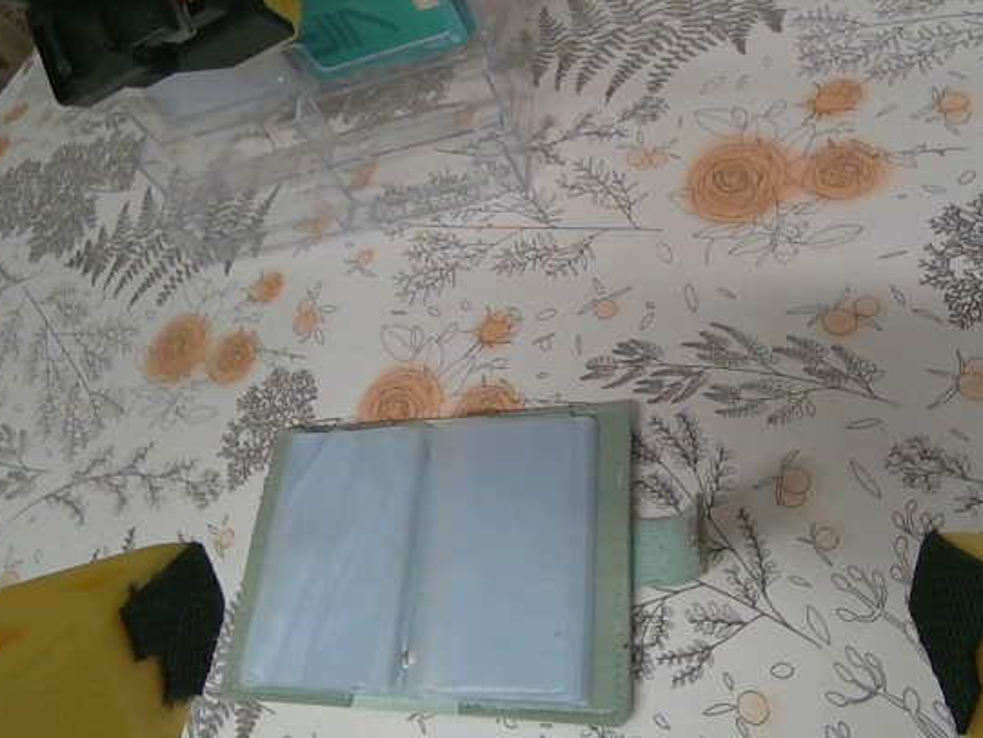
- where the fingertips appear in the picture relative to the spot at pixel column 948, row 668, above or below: above
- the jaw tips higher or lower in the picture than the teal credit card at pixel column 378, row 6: lower
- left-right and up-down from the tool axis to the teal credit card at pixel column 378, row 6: 7.9 cm to the left, 5.8 cm up
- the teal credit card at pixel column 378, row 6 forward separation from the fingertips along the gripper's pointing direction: 26.8 cm
